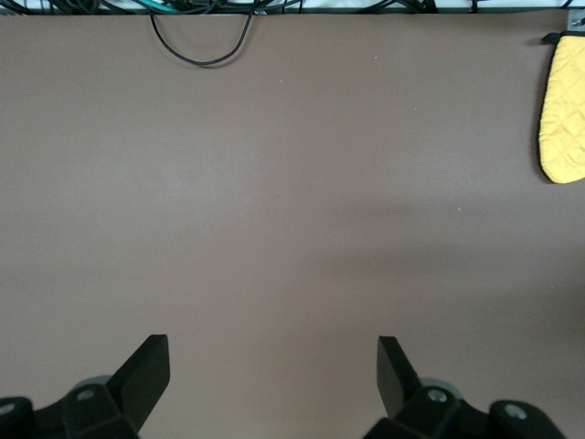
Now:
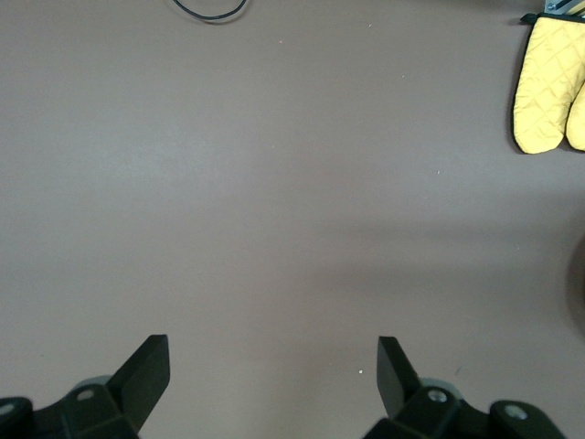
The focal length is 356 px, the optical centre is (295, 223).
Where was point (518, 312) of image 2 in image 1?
[556, 355]
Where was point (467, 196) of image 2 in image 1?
[492, 232]
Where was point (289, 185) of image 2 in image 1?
[298, 232]
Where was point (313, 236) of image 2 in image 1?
[327, 284]
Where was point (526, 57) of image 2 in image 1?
[551, 79]
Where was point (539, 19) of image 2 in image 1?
[563, 38]
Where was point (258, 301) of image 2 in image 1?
[271, 355]
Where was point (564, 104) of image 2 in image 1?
out of view
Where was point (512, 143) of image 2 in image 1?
[539, 172]
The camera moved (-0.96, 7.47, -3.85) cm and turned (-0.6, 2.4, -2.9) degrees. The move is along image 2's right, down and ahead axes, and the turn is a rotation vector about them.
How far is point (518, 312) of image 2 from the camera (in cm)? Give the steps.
Same point in image 1: (556, 355)
Lens distortion: small
With the camera's turn undone = (556, 355) rotated by (0.6, -2.4, 2.9) degrees = (526, 359)
Shift in y = 359 - 312 = 47 px
Pixels from centre = 359 - 223 = 136 px
Depth = (focal length * move down - pixels from centre * move ahead) / shift = (356 * 7.47 - 136 * (-3.85)) / 47 = (2659.32 - (-523.6)) / 47 = 3182.92 / 47 = 67.7 cm
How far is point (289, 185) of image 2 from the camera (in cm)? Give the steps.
Same point in image 1: (298, 232)
Lens distortion: small
With the camera's turn undone = (298, 232) rotated by (0.6, -2.4, 2.9) degrees = (283, 228)
Shift in y = 228 - 185 = 43 px
Pixels from centre = 228 - 223 = 5 px
Depth = (focal length * move down - pixels from centre * move ahead) / shift = (356 * 7.47 - 5 * (-3.85)) / 43 = (2659.32 - (-19.25)) / 43 = 2678.57 / 43 = 62.3 cm
